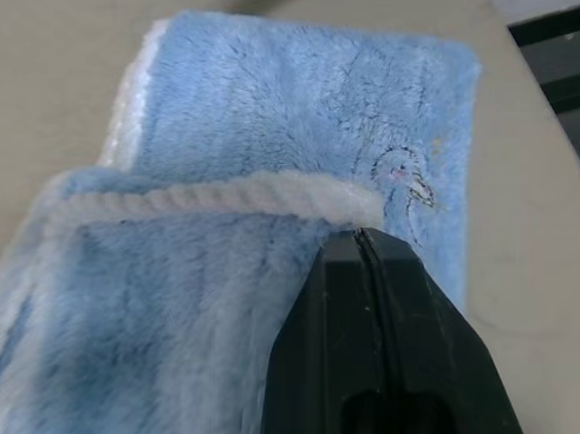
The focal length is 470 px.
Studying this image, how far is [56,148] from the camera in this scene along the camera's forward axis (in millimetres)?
185

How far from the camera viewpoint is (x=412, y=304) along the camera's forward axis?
67 millimetres

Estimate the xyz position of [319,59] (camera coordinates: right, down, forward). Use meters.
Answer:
(0.009, -0.047, 0.135)

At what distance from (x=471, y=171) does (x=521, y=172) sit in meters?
0.016

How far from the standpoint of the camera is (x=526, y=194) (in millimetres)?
134

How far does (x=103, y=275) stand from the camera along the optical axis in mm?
112

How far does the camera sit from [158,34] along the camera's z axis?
14.4 cm

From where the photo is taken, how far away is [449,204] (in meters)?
0.122

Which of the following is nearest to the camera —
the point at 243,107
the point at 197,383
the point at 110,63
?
the point at 197,383

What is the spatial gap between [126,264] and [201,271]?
1.9 cm

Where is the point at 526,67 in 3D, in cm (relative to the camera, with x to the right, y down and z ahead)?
(8.0, -5.0, 15.0)

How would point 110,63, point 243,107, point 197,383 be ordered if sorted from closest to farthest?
1. point 197,383
2. point 243,107
3. point 110,63

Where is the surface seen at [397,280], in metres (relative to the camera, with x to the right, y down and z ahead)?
(0.017, 0.010, 0.072)

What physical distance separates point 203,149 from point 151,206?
0.070 ft

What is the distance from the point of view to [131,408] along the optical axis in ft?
0.329

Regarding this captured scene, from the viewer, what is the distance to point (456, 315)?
0.224 ft

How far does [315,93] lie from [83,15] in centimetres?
14.4

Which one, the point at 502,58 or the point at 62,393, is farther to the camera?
the point at 502,58

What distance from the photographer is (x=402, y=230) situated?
0.375 feet

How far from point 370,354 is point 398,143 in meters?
0.075

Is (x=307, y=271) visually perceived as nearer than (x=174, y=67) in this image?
Yes
